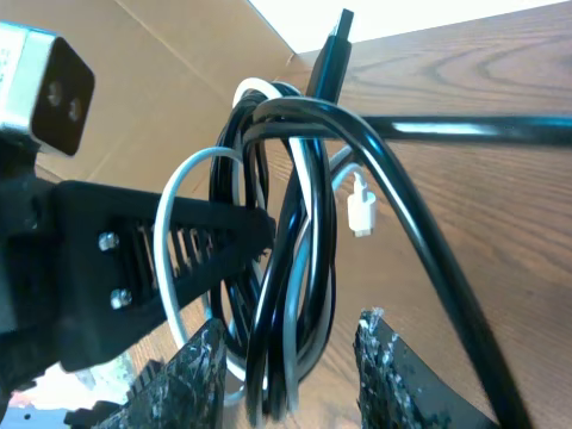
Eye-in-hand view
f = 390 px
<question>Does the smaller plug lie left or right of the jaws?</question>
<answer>Going by the photo, right.</answer>
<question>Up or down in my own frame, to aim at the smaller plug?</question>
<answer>Up, in the camera frame.</answer>
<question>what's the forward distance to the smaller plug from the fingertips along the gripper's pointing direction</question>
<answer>Estimated 2.3 inches.</answer>
